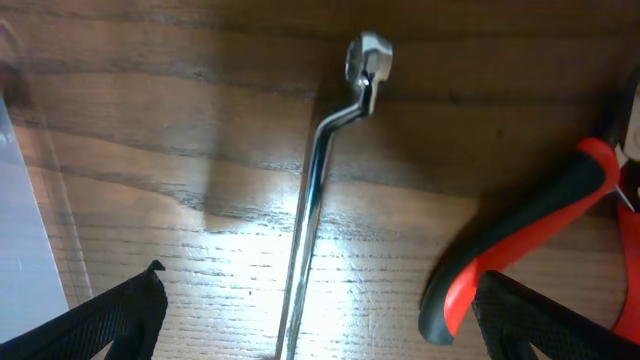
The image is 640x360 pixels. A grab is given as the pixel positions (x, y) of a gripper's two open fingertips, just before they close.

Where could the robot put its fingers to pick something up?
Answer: [[282, 23], [439, 123]]

